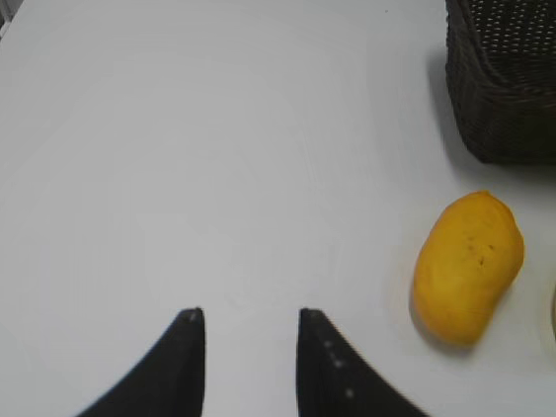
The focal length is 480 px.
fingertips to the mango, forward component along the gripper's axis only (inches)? 7.5 inches
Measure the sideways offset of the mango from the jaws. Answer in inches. 5.8 inches right
